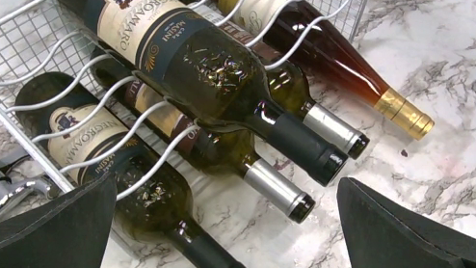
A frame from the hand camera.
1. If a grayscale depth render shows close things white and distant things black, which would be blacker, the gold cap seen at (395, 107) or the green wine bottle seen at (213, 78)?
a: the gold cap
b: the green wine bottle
a
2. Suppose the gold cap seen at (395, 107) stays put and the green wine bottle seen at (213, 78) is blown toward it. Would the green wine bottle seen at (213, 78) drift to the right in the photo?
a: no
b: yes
b
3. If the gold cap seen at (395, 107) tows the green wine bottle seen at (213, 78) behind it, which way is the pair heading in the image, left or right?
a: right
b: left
a
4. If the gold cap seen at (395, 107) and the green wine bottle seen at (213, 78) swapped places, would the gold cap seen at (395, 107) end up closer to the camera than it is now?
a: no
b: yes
b
